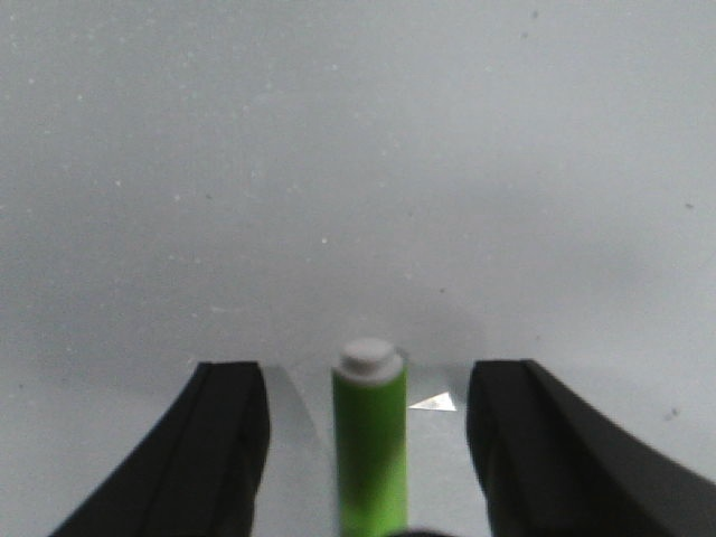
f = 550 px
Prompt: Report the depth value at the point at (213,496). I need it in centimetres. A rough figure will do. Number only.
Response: 8

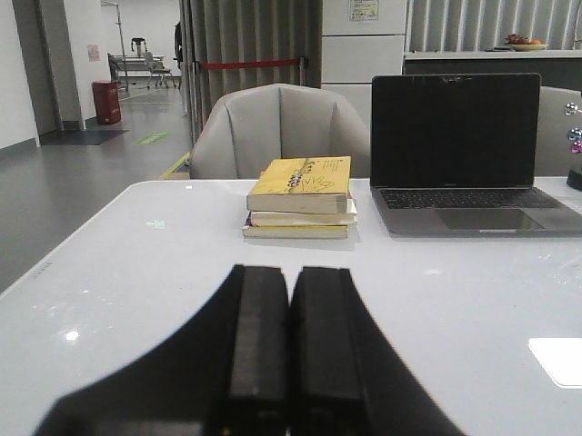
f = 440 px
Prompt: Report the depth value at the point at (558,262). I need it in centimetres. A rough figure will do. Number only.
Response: 56

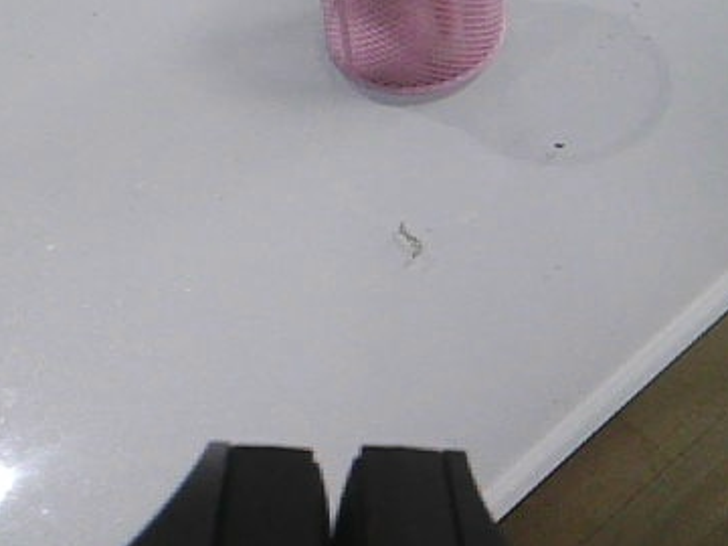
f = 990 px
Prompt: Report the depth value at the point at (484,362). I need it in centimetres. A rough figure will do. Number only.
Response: 36

